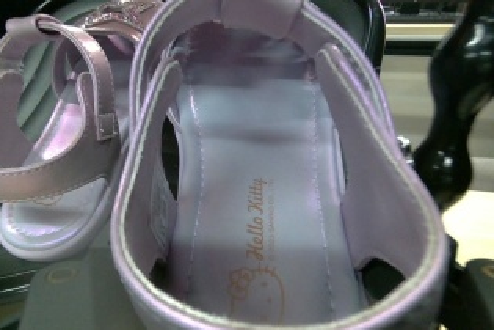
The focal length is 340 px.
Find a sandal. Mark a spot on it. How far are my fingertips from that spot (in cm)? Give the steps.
Where the fingertips would meet: pixel (252, 208), depth ~ 11.2 cm
Sandal: pixel (50, 176), depth ~ 12.8 cm
Ahead = object depth - fingertip depth = 12.8 - 11.2 = 1.6 cm
Right of the fingertips ~ -7.4 cm
Down from the fingertips ~ -1.1 cm
Total distance = sqrt(ahead**2 + right**2 + down**2) = sqrt(1.6**2 + (-7.4)**2 + (-1.1)**2) = 7.7 cm
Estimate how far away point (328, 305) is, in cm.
8.3
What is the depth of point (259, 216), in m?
0.10
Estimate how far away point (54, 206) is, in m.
0.16
